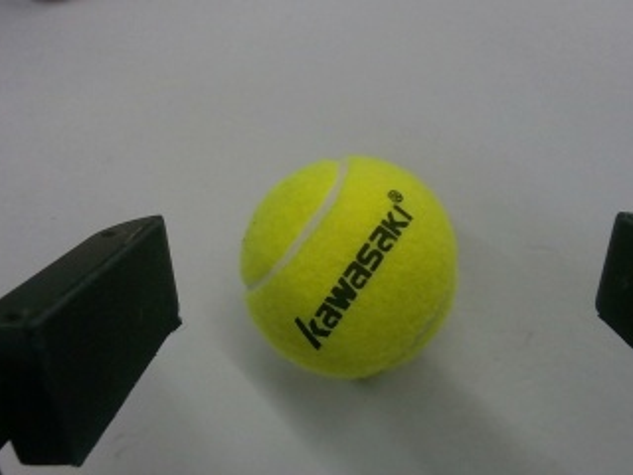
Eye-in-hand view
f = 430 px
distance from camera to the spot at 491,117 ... 21.4 cm
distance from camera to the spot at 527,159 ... 19.7 cm
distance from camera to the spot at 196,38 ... 27.6 cm
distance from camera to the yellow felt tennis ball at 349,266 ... 10.6 cm
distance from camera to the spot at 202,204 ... 20.0 cm
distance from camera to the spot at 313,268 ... 10.7 cm
